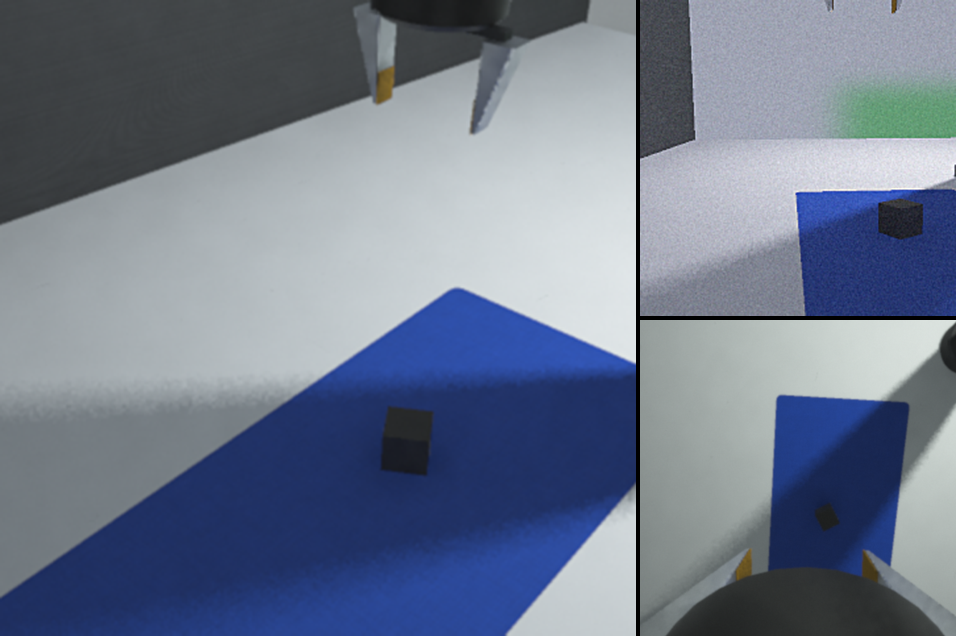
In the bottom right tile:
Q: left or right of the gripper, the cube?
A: right
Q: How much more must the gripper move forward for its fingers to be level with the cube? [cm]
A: ~20.2cm
